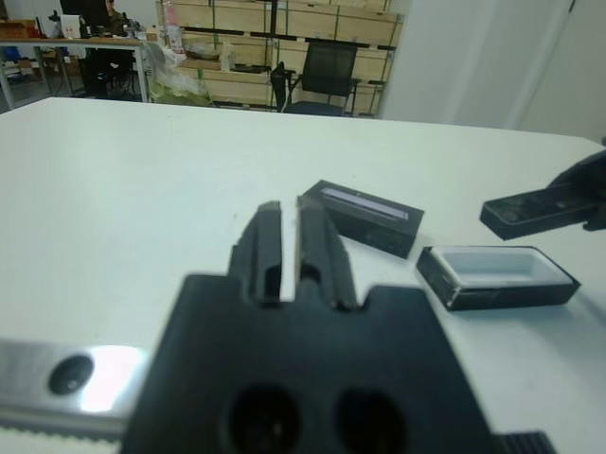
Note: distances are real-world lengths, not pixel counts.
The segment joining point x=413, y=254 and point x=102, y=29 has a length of 4246 millimetres.
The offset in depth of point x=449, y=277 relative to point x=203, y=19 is -2354 millimetres.
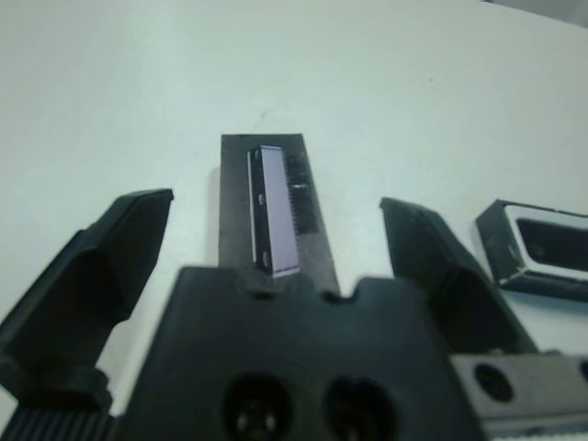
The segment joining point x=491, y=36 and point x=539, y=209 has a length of 349 millimetres.
